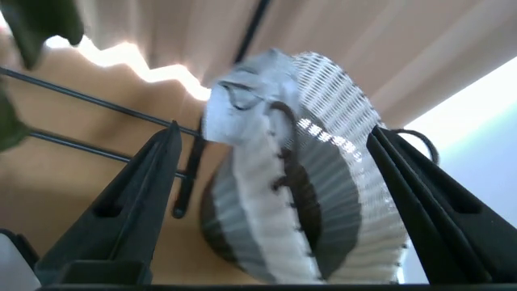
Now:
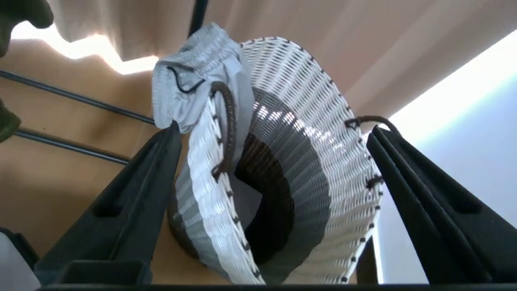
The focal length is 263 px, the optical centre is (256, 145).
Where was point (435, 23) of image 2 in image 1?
[456, 36]
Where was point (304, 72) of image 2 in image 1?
[335, 85]
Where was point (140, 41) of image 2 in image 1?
[169, 51]
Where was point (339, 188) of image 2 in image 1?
[370, 196]
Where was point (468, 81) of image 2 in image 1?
[487, 92]
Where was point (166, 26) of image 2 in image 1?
[196, 37]
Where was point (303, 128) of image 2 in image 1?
[331, 138]
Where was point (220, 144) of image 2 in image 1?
[279, 159]
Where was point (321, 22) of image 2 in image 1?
[346, 34]
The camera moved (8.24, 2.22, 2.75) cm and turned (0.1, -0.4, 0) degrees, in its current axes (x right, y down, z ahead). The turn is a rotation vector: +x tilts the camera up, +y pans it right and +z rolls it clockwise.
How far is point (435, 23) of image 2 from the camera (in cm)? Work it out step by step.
Match in image 1: (456, 36)
Lens distortion: small
Without the rotation = (456, 36) rotated by (-0.1, 0.4, 0) degrees = (459, 36)
Shift in x = 459 - 435 = 24 px
Pixels from centre = 459 - 256 = 203 px
Depth = (focal length * move right - pixels from centre * move ahead) / shift = (263 * 8.24 - 203 * 2.75) / 24 = (2167.12 - 558.25) / 24 = 1608.87 / 24 = 67.0 cm
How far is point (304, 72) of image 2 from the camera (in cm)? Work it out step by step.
Match in image 1: (335, 85)
Lens distortion: small
Without the rotation = (335, 85) rotated by (-0.1, 0.4, 0) degrees = (337, 85)
Shift in x = 337 - 304 = 33 px
Pixels from centre = 337 - 256 = 81 px
Depth = (focal length * move right - pixels from centre * move ahead) / shift = (263 * 8.24 - 81 * 2.75) / 33 = (2167.12 - 222.75) / 33 = 1944.37 / 33 = 58.9 cm
